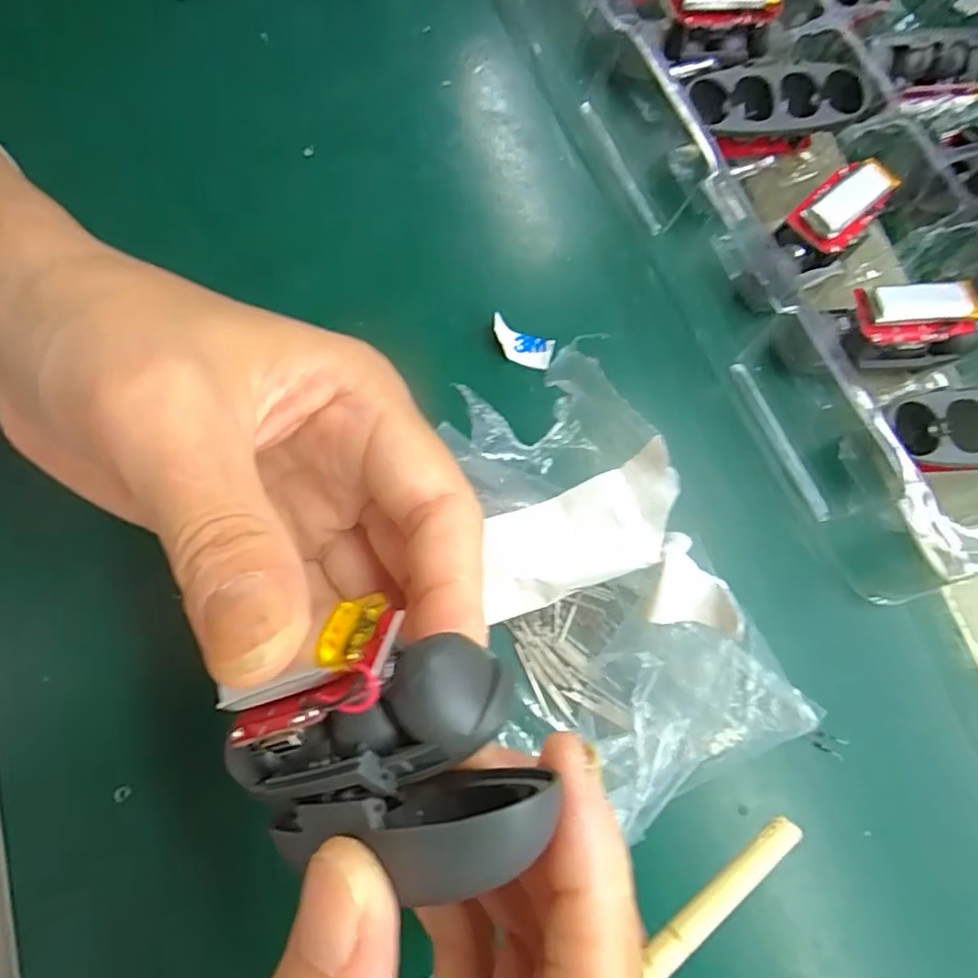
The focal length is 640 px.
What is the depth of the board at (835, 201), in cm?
21.3
